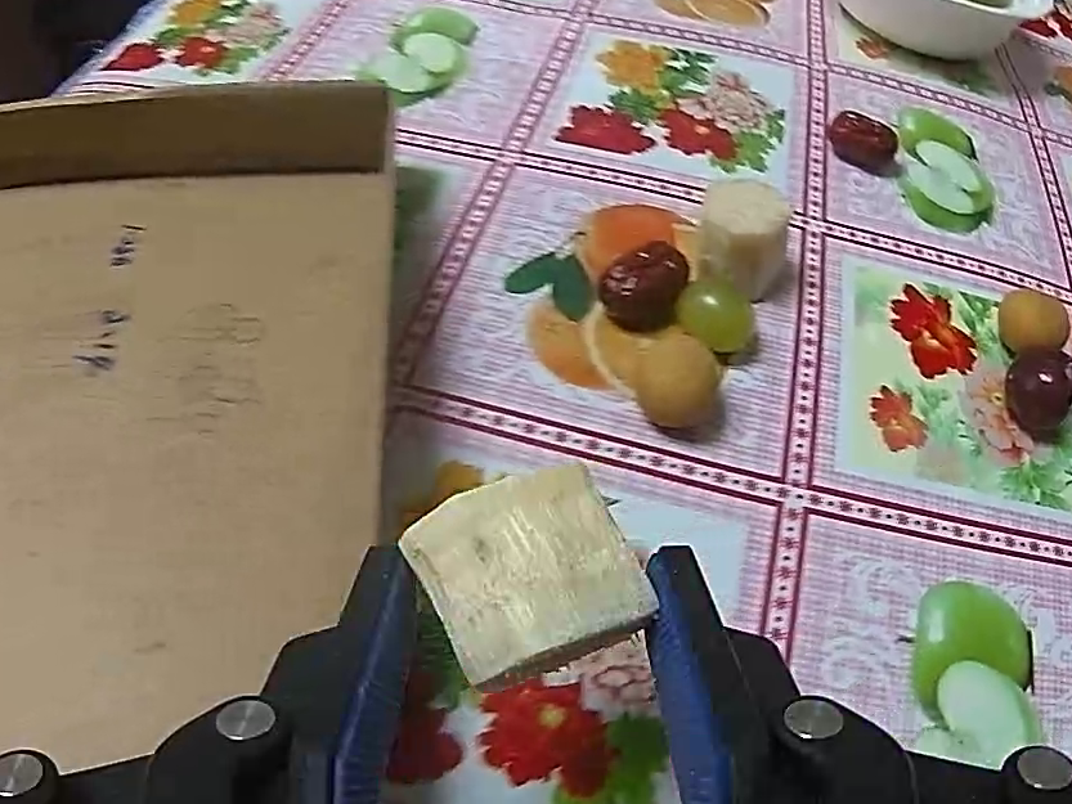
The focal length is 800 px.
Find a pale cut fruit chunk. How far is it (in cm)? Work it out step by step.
Location: (526, 567)
Edges: (440, 618), (617, 527)
Apparent span = √((617 - 440)² + (618 - 527)²) = 199 px
Physical span ≈ 2.9 cm
Depth = focal length · physical span / apparent span = 800 · 2.9 / 199 = 11.7 cm
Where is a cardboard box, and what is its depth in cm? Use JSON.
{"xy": [62, 452], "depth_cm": 20.7}
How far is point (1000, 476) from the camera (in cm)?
22.0
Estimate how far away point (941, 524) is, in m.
0.211
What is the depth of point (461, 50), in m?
0.357
